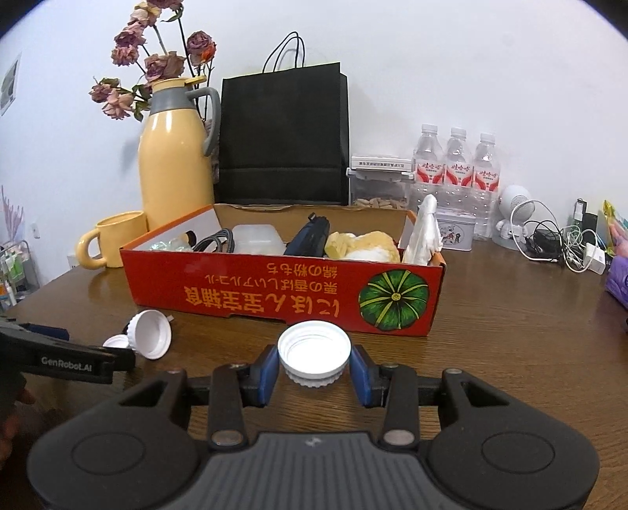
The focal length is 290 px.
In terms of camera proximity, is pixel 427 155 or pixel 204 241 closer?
pixel 204 241

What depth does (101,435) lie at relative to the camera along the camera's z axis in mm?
46

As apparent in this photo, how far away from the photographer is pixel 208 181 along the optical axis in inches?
18.94

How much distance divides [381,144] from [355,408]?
54.7 centimetres

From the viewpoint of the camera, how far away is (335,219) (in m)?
0.45

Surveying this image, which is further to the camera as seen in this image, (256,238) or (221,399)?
(256,238)

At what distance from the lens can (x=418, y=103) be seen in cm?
50.0

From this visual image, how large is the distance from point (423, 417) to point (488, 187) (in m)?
0.51

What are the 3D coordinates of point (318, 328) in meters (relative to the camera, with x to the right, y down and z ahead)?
(0.002, 0.024, 0.155)

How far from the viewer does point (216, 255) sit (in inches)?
9.72

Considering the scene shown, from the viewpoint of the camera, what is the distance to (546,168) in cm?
47.0

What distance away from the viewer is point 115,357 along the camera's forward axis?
173 mm

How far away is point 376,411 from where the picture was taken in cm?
17.9

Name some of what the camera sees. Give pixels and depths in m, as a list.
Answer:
- white screw cap (314, 349): 0.146 m
- tabletop (510, 353): 0.221 m
- red cardboard box (275, 290): 0.254 m

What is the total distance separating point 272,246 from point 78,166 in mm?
1036

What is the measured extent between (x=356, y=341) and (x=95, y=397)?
229mm

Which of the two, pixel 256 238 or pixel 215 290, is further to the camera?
pixel 256 238

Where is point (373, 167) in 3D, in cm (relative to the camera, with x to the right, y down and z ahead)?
(9.4, -18.4, 43.4)
